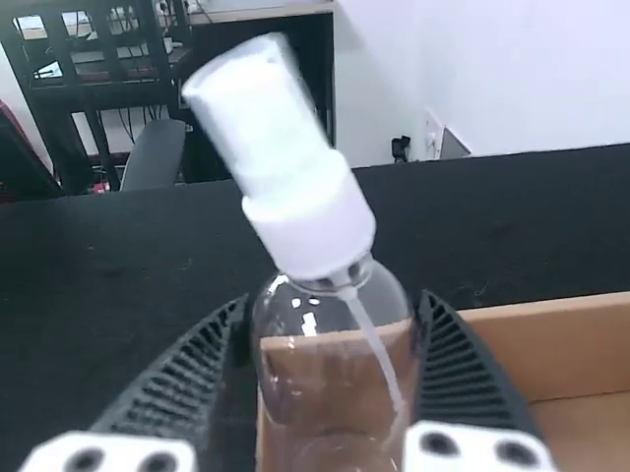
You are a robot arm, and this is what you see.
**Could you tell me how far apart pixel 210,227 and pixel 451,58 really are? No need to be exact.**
1056 mm

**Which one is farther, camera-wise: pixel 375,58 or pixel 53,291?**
pixel 375,58

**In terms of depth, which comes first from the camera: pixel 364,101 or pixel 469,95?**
pixel 469,95

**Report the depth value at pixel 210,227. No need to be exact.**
297 mm

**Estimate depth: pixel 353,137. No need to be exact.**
1767 mm

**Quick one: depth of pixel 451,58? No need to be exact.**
1153 mm

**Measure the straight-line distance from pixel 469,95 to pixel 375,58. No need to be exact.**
576 mm

